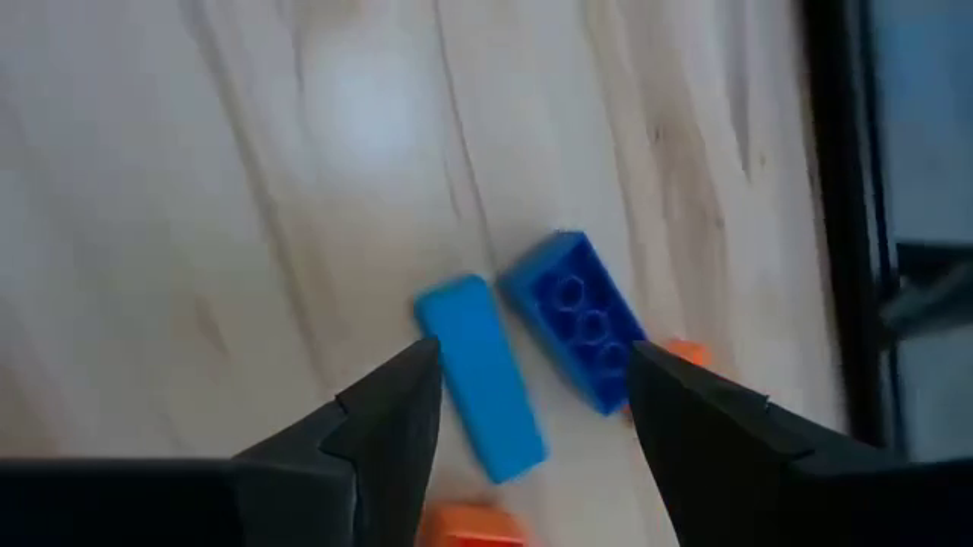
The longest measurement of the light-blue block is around 7.7 cm.
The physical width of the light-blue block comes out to 2.6 cm.
